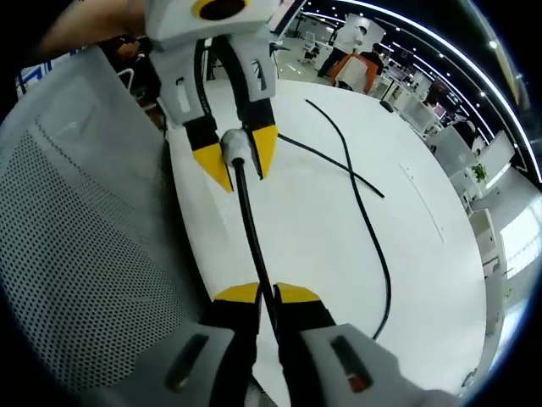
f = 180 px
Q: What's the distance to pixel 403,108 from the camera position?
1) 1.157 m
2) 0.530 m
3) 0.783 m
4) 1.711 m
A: 4
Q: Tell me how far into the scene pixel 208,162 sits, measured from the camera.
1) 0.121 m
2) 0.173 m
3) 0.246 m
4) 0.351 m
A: 1
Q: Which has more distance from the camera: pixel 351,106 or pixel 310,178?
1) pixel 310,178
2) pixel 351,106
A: 2
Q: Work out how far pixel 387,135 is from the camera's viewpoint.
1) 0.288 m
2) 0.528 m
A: 2
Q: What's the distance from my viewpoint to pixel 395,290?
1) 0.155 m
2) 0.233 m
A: 2
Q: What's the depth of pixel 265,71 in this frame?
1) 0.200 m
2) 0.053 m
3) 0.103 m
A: 3
